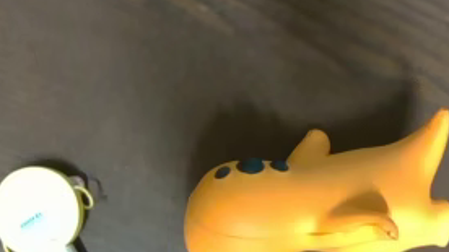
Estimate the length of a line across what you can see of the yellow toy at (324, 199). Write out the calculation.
Physical span ≈ 13.0 cm
Edge pixels: (186, 230), (434, 176)
Span in pixels = sqrt((434 - 186)^2 + (230 - 176)^2) = 254 px
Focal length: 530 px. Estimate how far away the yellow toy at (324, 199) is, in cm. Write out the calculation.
Distance from the camera = focal length * physical span / span in pixels = 530 * 13.0 / 254 = 27.1 cm
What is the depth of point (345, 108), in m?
0.33
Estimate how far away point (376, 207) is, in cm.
25.9
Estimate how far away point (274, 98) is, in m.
0.33
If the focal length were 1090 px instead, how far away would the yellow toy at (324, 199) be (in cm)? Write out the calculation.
Distance from the camera = focal length * physical span / span in pixels = 1090 * 13.0 / 254 = 55.8 cm
